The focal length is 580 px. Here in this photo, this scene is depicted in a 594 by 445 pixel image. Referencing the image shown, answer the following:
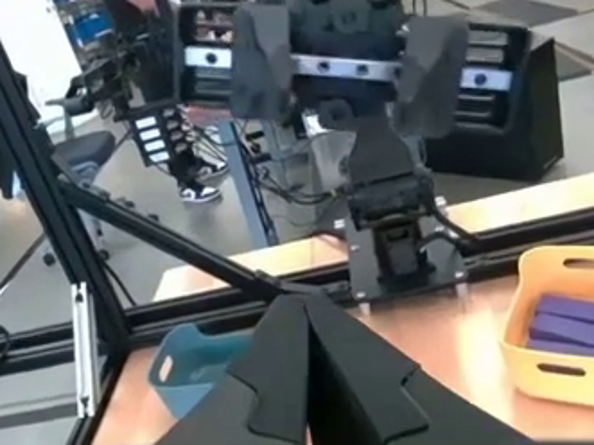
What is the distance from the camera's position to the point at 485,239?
67.8 centimetres

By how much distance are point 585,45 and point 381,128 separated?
400.4 cm

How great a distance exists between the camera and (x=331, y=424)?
0.081m

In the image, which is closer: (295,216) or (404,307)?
(404,307)

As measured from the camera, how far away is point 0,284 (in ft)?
9.836

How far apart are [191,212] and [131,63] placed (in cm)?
119.3

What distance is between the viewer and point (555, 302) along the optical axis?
552 millimetres

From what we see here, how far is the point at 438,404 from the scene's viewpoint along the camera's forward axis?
2.62 inches

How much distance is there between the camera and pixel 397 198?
0.620 m

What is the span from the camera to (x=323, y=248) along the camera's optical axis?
0.795m

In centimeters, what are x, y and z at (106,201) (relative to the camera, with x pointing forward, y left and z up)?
(62.6, 21.1, 2.3)

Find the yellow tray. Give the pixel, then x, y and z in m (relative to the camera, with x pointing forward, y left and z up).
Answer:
(582, 327), at (0.517, -0.245, -0.091)

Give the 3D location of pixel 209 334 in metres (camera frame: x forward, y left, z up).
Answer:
(0.678, 0.105, -0.132)

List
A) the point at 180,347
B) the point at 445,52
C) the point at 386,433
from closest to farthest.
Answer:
the point at 386,433 < the point at 445,52 < the point at 180,347

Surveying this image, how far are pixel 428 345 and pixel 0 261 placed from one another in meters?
3.294

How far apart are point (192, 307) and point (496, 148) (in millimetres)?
2081

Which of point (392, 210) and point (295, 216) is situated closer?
point (392, 210)

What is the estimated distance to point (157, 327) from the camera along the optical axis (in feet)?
2.318
